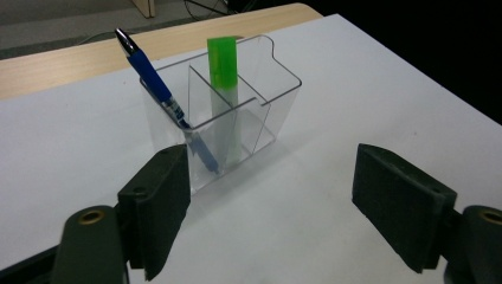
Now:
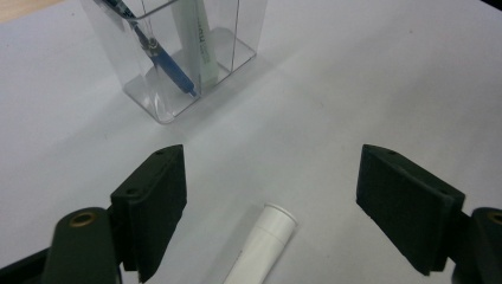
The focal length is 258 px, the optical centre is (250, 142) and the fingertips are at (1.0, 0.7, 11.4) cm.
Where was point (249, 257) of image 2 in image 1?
out of view
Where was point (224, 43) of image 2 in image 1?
[250, 125]
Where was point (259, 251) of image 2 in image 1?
out of view
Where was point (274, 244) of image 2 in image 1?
out of view
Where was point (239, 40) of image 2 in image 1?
[265, 127]
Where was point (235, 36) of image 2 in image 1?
[263, 123]
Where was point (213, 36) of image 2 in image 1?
[242, 119]
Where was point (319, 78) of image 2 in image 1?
[329, 169]
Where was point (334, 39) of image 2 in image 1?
[346, 133]
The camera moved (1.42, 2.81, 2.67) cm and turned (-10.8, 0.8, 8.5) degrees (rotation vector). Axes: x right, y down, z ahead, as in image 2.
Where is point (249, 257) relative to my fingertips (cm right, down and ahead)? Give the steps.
Same point in image 1: out of view, so can't triangulate
Estimated depth: about 15.6 cm
Right of the camera = (x - centre x) * depth / focal length = (249 - 250) * 15.6 / 258 = -0.1 cm
Down from the camera = (y - centre y) * depth / focal length = (257 - 142) * 15.6 / 258 = 7.0 cm
Offset = (right, down, depth) - fingertips = (-0.1, 7.0, 15.6) - (1.0, 0.7, 11.4) = (-1.1, 6.3, 4.2) cm
Between the fingers? no
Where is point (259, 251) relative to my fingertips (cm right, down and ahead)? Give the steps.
Same point in image 1: out of view, so can't triangulate
Estimated depth: about 15.8 cm
Right of the camera = (x - centre x) * depth / focal length = (259 - 250) * 15.8 / 258 = 0.6 cm
Down from the camera = (y - centre y) * depth / focal length = (251 - 142) * 15.8 / 258 = 6.7 cm
Offset = (right, down, depth) - fingertips = (0.6, 6.7, 15.8) - (1.0, 0.7, 11.4) = (-0.4, 6.0, 4.4) cm
Between the fingers? no
